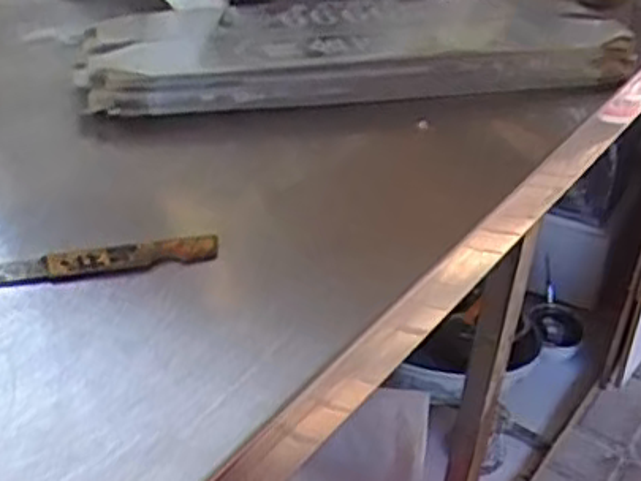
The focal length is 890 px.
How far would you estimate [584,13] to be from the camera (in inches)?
19.46

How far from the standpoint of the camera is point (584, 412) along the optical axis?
1.43 m

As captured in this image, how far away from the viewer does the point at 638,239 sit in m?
1.52

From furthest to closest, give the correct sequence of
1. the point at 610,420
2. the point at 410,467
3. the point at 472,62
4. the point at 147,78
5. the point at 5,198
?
the point at 610,420
the point at 410,467
the point at 5,198
the point at 472,62
the point at 147,78

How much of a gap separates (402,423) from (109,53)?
0.66 m

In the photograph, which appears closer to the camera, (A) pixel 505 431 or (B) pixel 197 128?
(B) pixel 197 128

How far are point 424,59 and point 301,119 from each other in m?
0.07

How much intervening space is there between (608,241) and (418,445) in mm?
613

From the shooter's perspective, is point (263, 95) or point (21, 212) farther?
point (21, 212)

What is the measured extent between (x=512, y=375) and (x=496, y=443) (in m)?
0.10

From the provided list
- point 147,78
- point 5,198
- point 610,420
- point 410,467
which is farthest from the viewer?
point 610,420

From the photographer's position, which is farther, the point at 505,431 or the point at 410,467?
the point at 505,431

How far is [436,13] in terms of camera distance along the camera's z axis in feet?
1.64

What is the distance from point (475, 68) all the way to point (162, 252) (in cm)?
20.6

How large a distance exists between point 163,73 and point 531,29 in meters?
0.20

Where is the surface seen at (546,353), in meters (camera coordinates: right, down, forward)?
(0.351, 0.175, 1.384)

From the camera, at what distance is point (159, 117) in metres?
0.41

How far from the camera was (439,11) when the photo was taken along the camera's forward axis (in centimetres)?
50.1

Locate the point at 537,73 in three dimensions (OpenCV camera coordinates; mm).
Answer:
(111, -85, 456)

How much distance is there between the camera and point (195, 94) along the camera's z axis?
407 mm

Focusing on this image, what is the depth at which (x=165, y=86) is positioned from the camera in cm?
40.1

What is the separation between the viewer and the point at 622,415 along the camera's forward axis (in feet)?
4.79

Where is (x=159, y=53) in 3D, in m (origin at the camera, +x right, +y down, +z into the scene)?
(-0.075, -0.087, 0.408)
